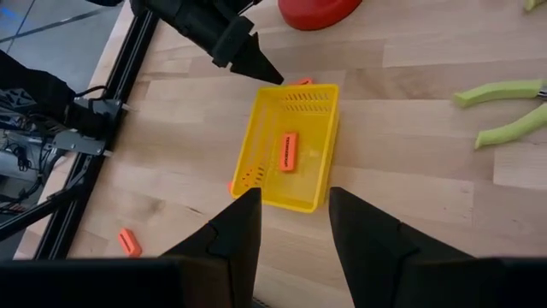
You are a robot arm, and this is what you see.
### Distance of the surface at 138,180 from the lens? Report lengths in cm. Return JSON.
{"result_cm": 52.1}

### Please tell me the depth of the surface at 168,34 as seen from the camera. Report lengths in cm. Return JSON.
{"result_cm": 62.9}

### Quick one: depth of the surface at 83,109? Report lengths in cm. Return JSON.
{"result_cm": 55.4}

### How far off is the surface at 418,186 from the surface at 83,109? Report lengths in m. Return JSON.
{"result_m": 0.609}

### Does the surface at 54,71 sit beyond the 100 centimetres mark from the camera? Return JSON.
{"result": true}

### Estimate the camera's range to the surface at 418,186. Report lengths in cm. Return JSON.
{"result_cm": 30.6}

